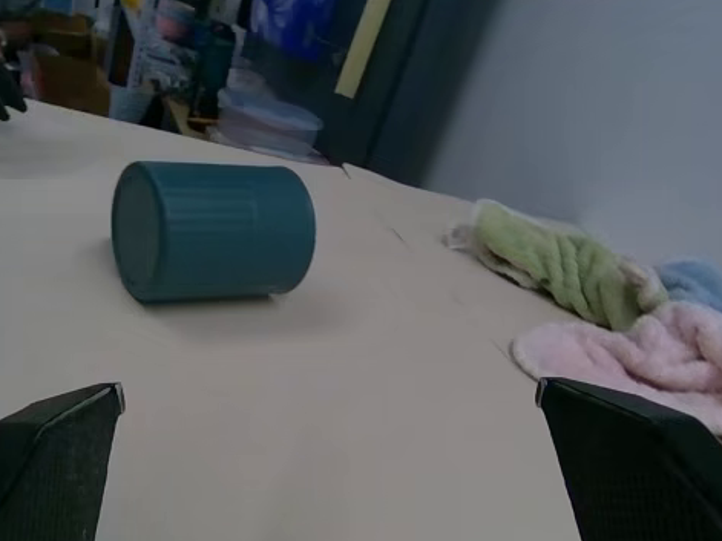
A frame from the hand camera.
gripper aperture needed for the mug at 213,233?
Answer: 7.5 centimetres
Where along the depth axis is the mug at 213,233, counting from the camera?
Answer: 31.8 centimetres
The mug at 213,233: how long?
Answer: 11.9 centimetres
